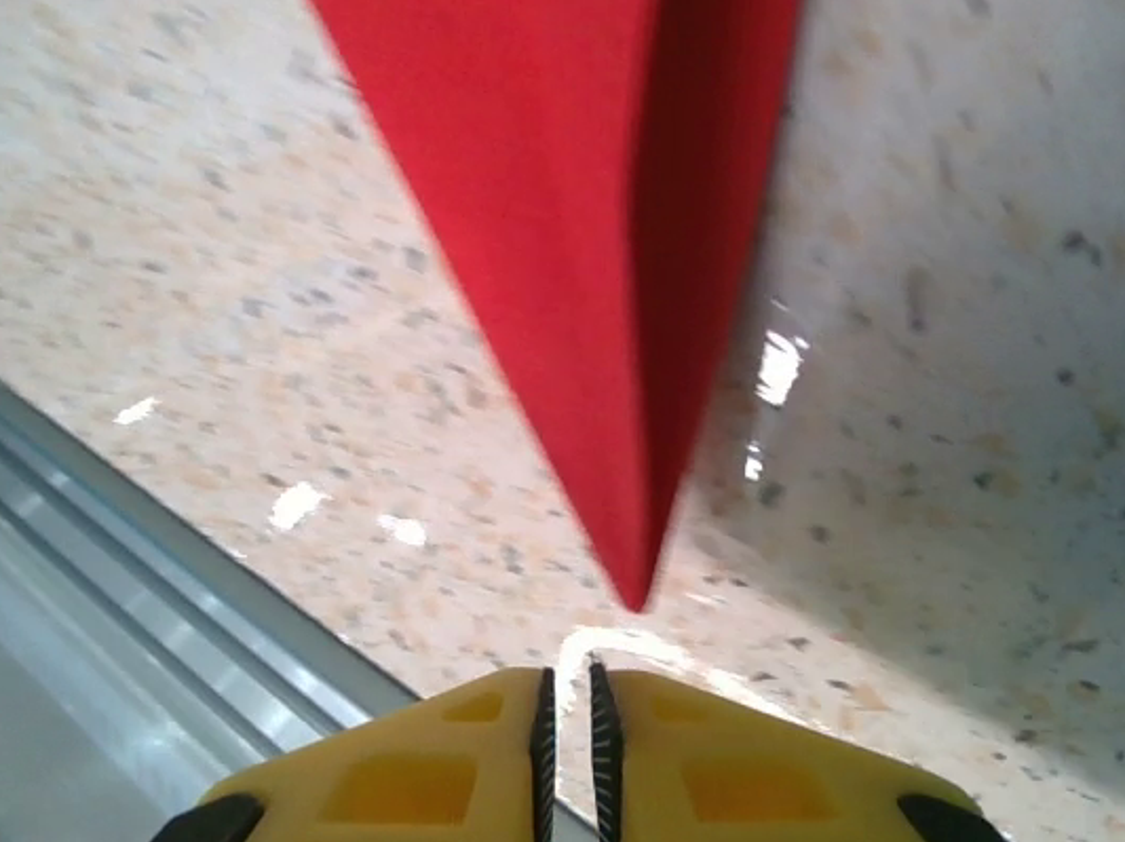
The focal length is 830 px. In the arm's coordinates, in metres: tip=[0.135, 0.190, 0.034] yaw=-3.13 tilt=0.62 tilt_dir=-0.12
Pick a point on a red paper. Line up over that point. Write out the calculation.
Red paper: at (566, 53)
Where the gripper would land: (693, 587)
Gap right in the image ~ -0.017 m
Gap up in the image ~ 0.068 m
Image right, in the arm's axes = (cos(yaw), sin(yaw)) = (cos(-3.13), sin(-3.13)) = (-1.000, -0.012)
Image up, in the arm's axes = (-sin(yaw), cos(yaw)) = (0.012, -1.000)
Move = gap right * image right + gap up * image up = -0.017 * (-1.000, -0.012) + 0.068 * (0.012, -1.000) = (0.018, -0.068) m
New position = tip + move = (0.135, 0.190) + (0.018, -0.068) = (0.153, 0.122) m
Distance to move = sqrt(0.018**2 + (-0.068)**2) = 0.070 m
Lined up before the move (within 0.02 m)? 0.070 >= 0.02, so no
